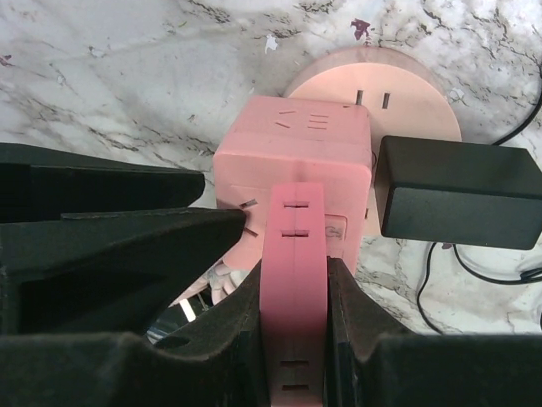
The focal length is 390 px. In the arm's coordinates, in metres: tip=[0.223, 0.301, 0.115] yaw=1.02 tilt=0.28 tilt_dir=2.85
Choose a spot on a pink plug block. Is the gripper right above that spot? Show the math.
Pink plug block: at (293, 288)
Spot straight below the gripper: (306, 265)
Offset right in the image ≈ 0.002 m
Offset up in the image ≈ 0.026 m (measured in the arm's xy plane; from this camera angle, the point appears below the landing spot)
Image right, in the arm's axes = (cos(yaw), sin(yaw)) = (cos(1.02), sin(1.02)) = (0.523, 0.852)
Image up, in the arm's axes = (-sin(yaw), cos(yaw)) = (-0.852, 0.523)
Move = offset right * image right + offset up * image up = 0.002 * (0.523, 0.852) + 0.026 * (-0.852, 0.523) = (-0.021, 0.015) m
Target = tip + move = (0.223, 0.301) + (-0.021, 0.015) = (0.202, 0.316) m
Distance to move = sqrt((-0.021)^2 + 0.015^2) = 0.026 m
Lined up (within 0.02 m)? 0.026 >= 0.02, so no
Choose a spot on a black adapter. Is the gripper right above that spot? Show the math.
Black adapter: at (444, 191)
Spot straight below the gripper: (306, 265)
Offset right in the image ≈ 0.054 m
Offset up in the image ≈ 0.015 m
Image right, in the arm's axes = (cos(yaw), sin(yaw)) = (cos(1.02), sin(1.02)) = (0.523, 0.852)
Image up, in the arm's axes = (-sin(yaw), cos(yaw)) = (-0.852, 0.523)
Move = offset right * image right + offset up * image up = 0.054 * (0.523, 0.852) + 0.015 * (-0.852, 0.523) = (0.015, 0.054) m
Target = tip + move = (0.223, 0.301) + (0.015, 0.054) = (0.238, 0.355) m
Distance to move = sqrt(0.015^2 + 0.054^2) = 0.056 m
Lined up (within 0.02 m)? 0.056 >= 0.02, so no
